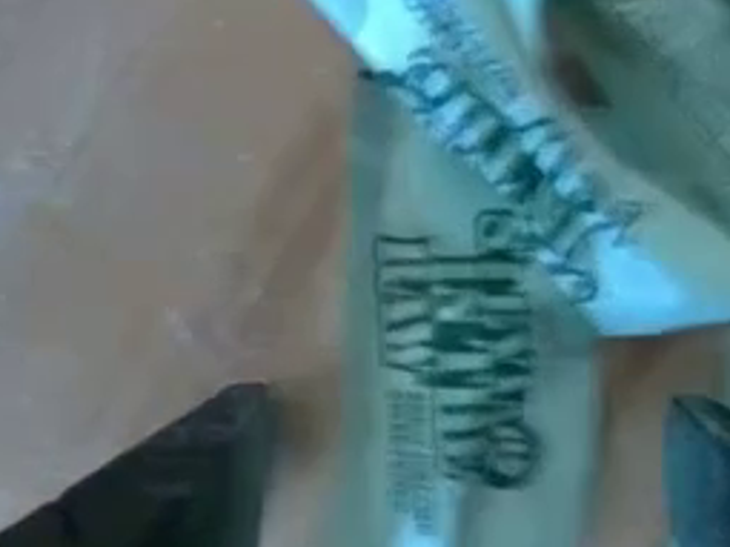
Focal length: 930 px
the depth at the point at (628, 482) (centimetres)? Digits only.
11.5
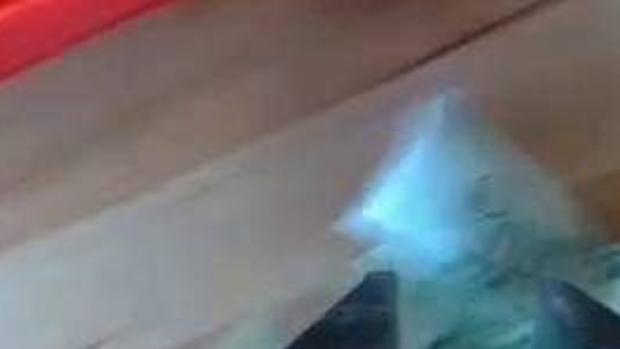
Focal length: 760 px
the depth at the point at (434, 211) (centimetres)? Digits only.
11.7
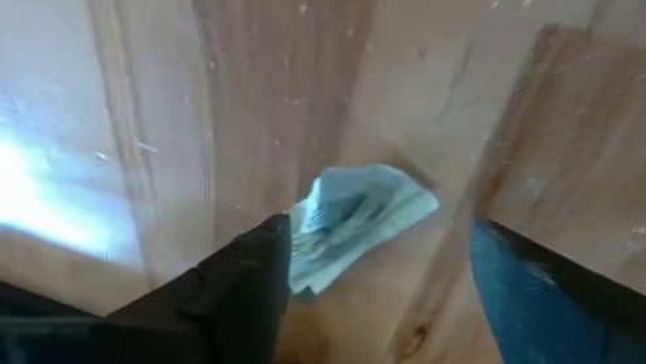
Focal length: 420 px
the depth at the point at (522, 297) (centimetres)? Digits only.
8.0
